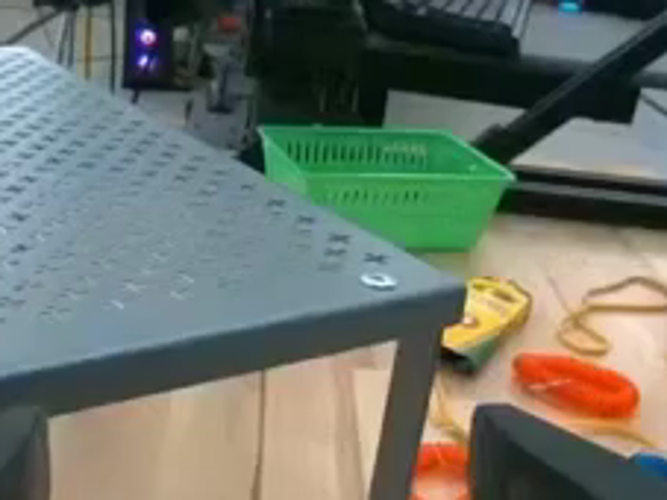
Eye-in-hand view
more remote of the spot at (550, 145) and the spot at (168, 425) ... The spot at (550, 145).
line length the spot at (574, 36) to the spot at (550, 145) ... 13.5 inches.
the spot at (462, 227) distance to camera ... 26.0 inches.
the spot at (574, 36) observed depth ... 46.7 inches.
depth at the spot at (430, 286) ... 9.8 inches.
nearest pick (the spot at (121, 304), the spot at (160, 198)) ... The spot at (121, 304).
3D dist the spot at (462, 227) to the spot at (160, 198) ... 15.9 inches.
